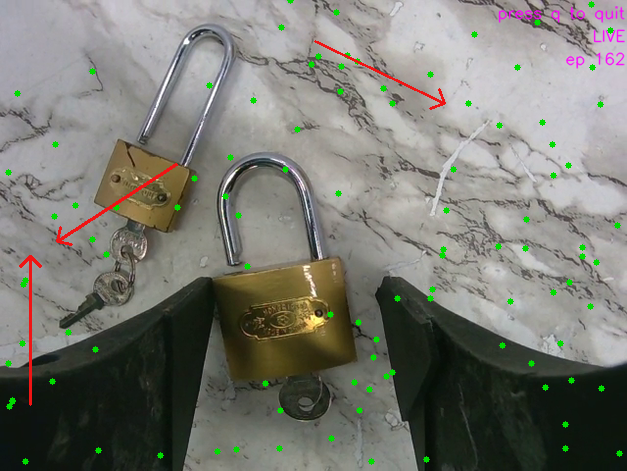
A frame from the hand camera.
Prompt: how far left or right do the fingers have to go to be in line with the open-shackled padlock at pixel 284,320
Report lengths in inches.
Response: left: 0.2

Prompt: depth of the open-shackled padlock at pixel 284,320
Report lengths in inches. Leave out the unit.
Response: 5.6

